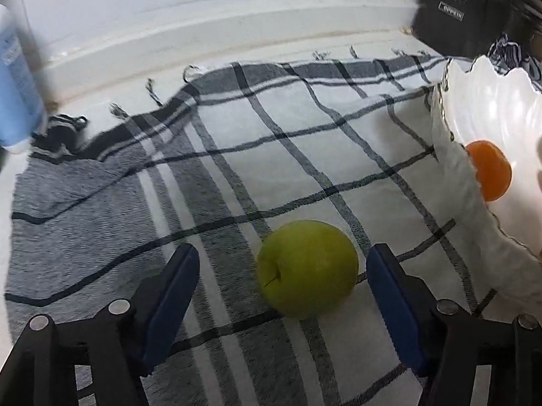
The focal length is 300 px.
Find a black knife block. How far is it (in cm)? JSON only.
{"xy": [458, 20], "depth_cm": 33.5}
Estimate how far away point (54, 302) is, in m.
0.126
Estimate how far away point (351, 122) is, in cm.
24.7
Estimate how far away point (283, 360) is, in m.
0.129
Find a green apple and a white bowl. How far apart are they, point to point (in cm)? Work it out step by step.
Green apple: pixel (306, 262), depth ≈ 12.2 cm
White bowl: pixel (480, 103), depth ≈ 23.1 cm
Gap across the image ≈ 20.0 cm
Depth gap = 23.1 - 12.2 = 10.9 cm
Total distance = √(gap across the image² + depth gap²) = √(20.0² + 10.9²) = 22.8 cm
